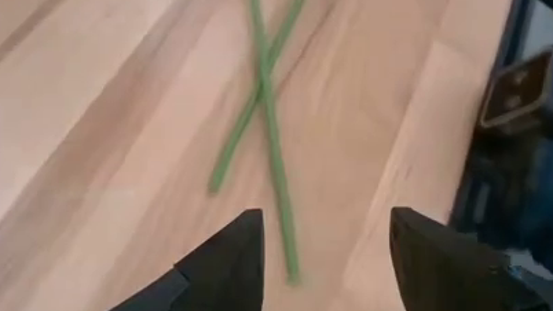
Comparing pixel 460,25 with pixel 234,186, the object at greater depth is pixel 460,25.
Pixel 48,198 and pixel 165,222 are 5.0 cm apart.
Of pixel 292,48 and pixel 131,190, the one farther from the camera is pixel 292,48.
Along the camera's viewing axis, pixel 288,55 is 25.1 cm out.
